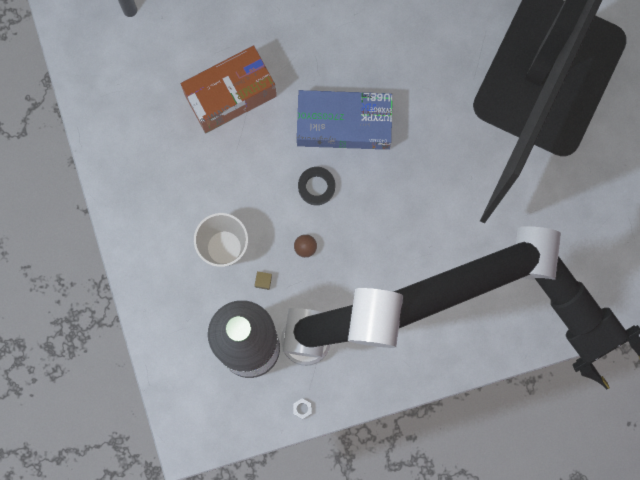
**Please report the distance between the lens and the monitor at [527, 77].**
2.09 meters, roughly.

**Depth estimate for the ball at [305, 246], please.**
2.04 meters.

**Guess how far the cup at [220, 239] is from the lens.**
I'd estimate 2.07 meters.

**I'm checking: the spot at pixel [242, 98] further than 3.4 meters from the camera?**
No.

